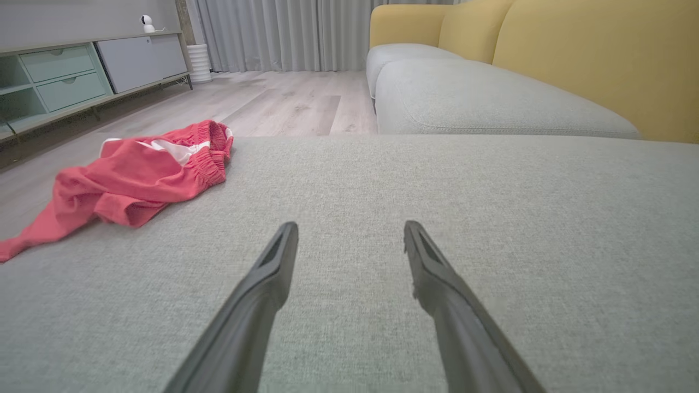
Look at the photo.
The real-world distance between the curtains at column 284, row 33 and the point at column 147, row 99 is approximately 178.7 cm.
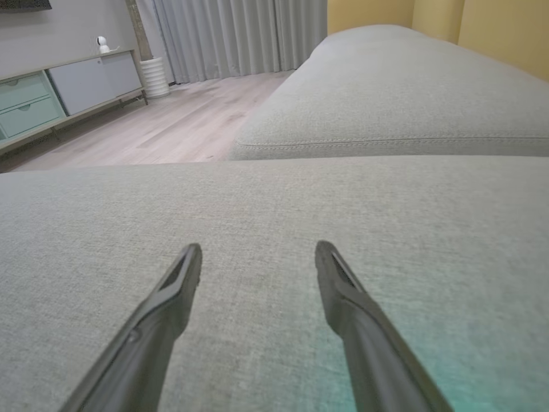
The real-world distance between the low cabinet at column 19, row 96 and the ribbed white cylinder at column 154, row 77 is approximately 148.6 cm.
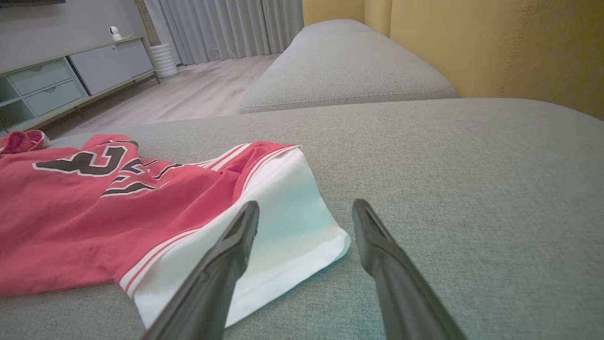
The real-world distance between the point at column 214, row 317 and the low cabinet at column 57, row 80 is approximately 253.0 cm.
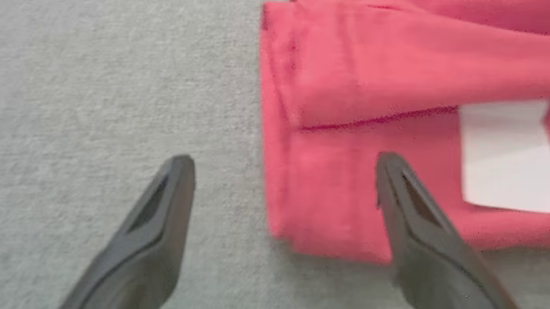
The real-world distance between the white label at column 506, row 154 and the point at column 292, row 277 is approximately 8.0 cm.
